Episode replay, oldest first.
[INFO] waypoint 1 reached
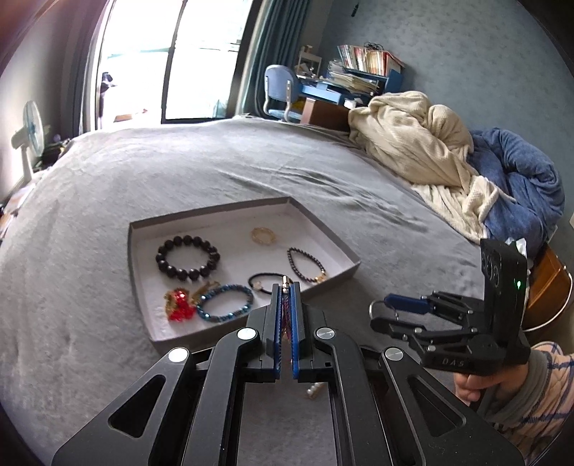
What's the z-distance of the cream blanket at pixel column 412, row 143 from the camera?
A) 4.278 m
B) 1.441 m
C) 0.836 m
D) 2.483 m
C
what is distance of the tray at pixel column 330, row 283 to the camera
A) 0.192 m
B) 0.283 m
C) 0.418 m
B
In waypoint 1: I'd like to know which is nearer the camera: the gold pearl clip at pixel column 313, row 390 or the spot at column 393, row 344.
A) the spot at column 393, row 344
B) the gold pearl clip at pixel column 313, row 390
B
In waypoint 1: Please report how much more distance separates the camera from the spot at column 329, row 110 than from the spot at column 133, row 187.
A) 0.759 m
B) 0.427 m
A
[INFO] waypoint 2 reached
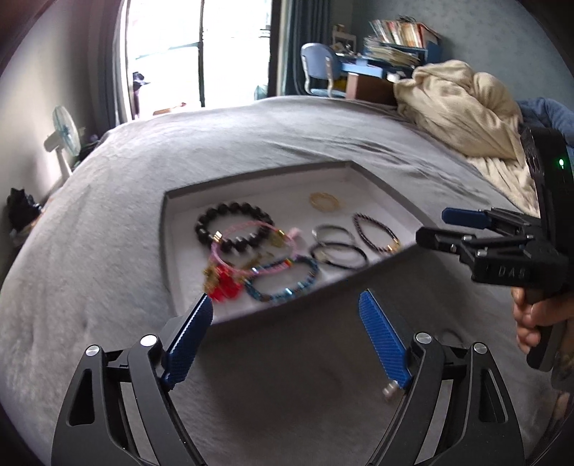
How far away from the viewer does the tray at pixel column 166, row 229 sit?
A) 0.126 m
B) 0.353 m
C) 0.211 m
C
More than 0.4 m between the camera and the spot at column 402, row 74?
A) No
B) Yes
B
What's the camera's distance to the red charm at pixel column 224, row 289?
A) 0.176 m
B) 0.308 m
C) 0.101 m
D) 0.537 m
A
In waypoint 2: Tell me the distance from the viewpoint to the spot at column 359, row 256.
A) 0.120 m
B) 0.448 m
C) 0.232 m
C
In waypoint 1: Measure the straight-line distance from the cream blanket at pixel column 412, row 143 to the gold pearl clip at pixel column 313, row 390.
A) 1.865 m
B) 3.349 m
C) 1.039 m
C
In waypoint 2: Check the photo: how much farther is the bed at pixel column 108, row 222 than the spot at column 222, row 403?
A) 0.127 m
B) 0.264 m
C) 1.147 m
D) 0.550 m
A
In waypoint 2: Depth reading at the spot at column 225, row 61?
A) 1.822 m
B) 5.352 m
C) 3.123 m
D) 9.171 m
A
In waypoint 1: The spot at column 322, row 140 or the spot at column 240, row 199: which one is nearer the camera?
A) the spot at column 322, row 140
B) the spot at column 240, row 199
B
